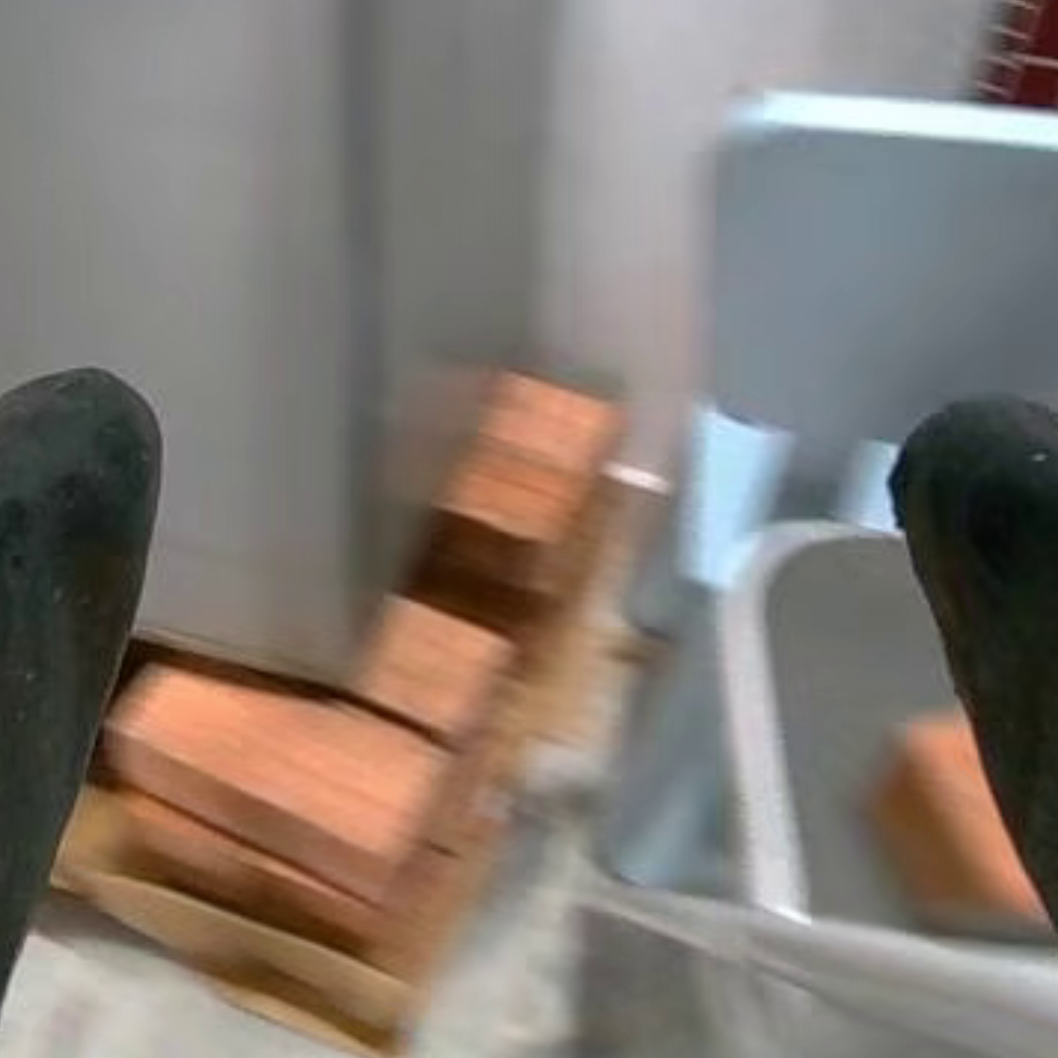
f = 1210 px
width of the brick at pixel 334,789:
9.0 centimeters
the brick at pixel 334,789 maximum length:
21.0 centimeters
